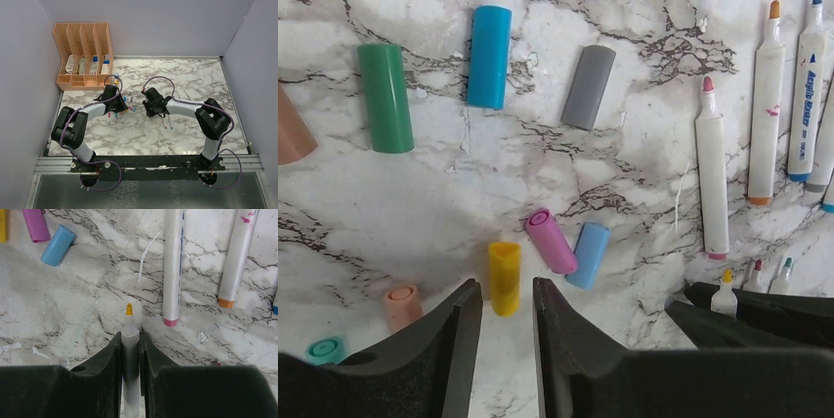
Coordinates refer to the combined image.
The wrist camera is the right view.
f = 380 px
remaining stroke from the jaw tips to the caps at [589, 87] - 5.5 cm
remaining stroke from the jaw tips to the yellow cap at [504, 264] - 0.8 cm
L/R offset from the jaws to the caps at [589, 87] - right by 3.2 cm
